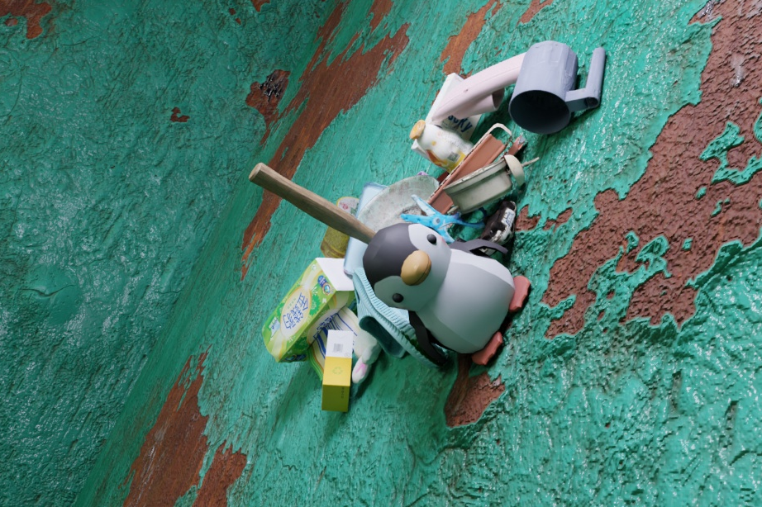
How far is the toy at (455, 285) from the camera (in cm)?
91.9
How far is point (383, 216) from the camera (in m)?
1.279
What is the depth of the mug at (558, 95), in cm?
103.7
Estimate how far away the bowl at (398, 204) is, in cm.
122.8
